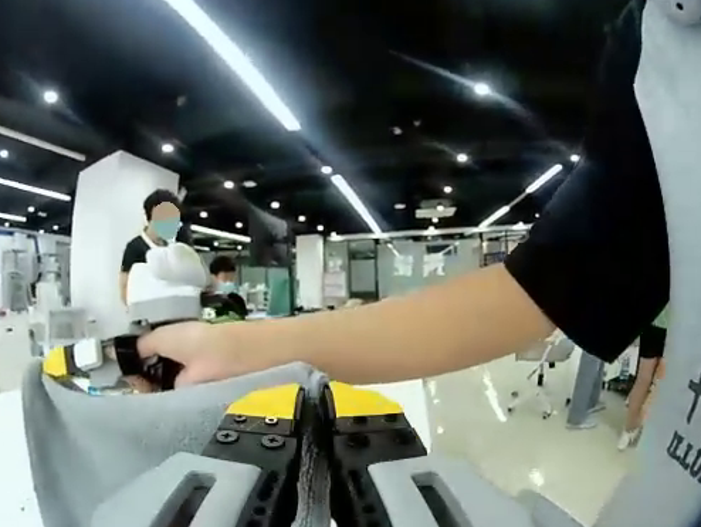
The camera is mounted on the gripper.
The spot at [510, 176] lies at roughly fourteen feet from the camera.
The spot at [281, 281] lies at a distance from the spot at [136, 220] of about seven feet.
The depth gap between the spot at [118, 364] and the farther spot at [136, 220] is nine feet.
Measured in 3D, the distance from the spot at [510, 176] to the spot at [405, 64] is ten feet.
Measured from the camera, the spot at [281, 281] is six feet away.
